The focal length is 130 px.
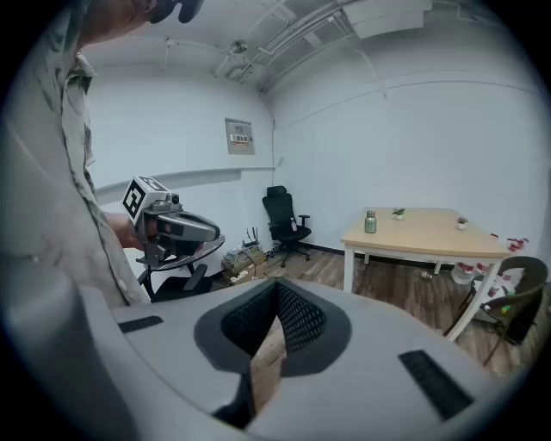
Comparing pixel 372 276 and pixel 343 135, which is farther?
pixel 343 135

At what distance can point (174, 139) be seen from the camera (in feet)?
4.33

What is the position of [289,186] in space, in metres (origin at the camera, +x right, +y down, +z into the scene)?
(0.271, -0.581, 2.528)

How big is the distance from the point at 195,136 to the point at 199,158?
32.9cm

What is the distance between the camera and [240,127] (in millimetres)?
1967

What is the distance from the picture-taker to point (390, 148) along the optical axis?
3.893 ft

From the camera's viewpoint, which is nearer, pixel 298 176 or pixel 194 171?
pixel 194 171

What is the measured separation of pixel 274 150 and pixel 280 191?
86.4cm

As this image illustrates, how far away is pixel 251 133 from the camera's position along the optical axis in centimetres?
212.4

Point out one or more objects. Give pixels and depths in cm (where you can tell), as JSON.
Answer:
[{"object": "dark chair", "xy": [508, 301]}, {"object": "cup", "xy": [370, 223], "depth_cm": 77.0}, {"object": "black office chair", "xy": [283, 220], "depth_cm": 242.0}]

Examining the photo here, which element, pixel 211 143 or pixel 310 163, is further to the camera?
pixel 310 163

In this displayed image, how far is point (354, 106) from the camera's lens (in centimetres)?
132.3

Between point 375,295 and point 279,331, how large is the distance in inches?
42.90

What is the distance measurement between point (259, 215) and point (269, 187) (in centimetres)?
57.6

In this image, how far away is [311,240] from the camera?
246.2 centimetres

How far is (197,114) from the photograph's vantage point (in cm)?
144.9

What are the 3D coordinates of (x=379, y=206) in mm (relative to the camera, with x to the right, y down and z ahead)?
(1374, -127, 1467)

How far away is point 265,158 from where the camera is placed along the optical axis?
236.1cm
